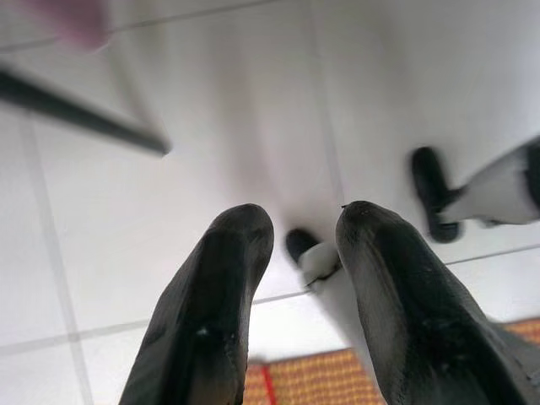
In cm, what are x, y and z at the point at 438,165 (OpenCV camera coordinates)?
(31.9, -6.9, 65.5)

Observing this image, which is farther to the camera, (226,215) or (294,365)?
(294,365)

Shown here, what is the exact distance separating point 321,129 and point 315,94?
0.224 feet

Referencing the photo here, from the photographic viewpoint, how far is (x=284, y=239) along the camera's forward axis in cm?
64.9

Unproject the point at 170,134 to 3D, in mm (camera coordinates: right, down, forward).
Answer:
(-194, -127, 641)

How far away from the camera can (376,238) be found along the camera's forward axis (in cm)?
7.5

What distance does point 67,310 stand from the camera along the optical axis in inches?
25.52

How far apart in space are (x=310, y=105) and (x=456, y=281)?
62.3 cm

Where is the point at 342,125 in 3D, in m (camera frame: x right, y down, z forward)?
(0.134, -0.147, 0.656)

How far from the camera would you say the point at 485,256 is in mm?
664

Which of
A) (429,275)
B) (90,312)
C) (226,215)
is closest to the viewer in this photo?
(429,275)

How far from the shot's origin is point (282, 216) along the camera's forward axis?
64.8 centimetres

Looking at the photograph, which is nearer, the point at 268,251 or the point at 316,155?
the point at 268,251

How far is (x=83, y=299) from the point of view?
64.9 cm

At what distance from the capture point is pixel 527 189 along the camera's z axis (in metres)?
0.35

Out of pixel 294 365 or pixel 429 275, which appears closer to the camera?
pixel 429 275

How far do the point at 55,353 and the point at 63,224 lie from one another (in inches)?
9.86

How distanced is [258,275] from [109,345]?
2.286 ft

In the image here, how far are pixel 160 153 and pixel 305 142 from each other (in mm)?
266

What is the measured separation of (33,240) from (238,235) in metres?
0.73

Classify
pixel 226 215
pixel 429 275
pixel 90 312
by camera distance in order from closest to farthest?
pixel 429 275 → pixel 226 215 → pixel 90 312

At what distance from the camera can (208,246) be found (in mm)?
72

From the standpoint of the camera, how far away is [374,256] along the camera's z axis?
2.86 inches
